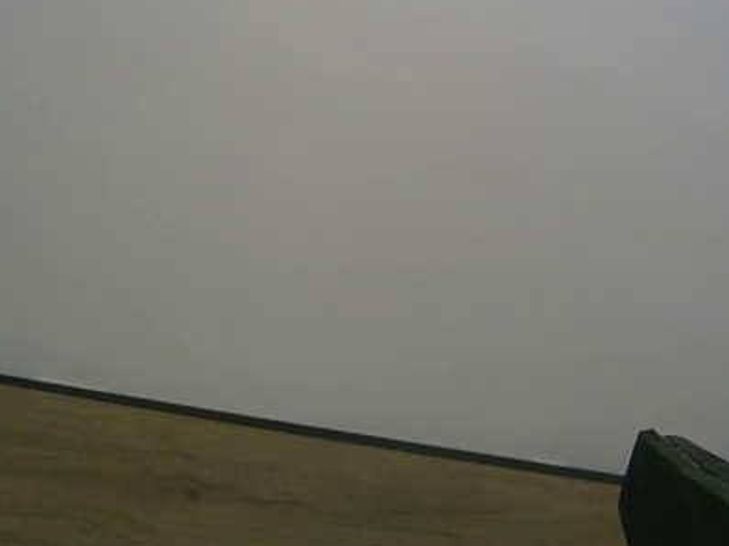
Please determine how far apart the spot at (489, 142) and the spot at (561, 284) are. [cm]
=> about 18.1 cm
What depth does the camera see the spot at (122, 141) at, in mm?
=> about 547 mm
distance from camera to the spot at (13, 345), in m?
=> about 0.610 m
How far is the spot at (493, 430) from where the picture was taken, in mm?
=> about 817 mm
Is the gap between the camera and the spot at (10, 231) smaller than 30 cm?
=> no
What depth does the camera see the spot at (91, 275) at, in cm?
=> about 59.7 cm
